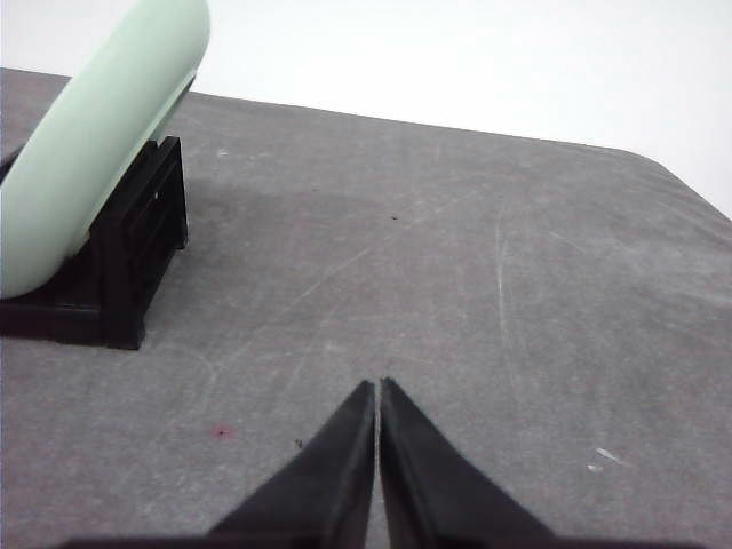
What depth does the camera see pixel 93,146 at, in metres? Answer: roughly 0.203m
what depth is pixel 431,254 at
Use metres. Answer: roughly 0.416m
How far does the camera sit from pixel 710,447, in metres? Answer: roughly 0.285m
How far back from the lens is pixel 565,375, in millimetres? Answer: roughly 318mm
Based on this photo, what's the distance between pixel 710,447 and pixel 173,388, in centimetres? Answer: roughly 29.1cm
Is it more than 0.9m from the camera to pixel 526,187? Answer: no
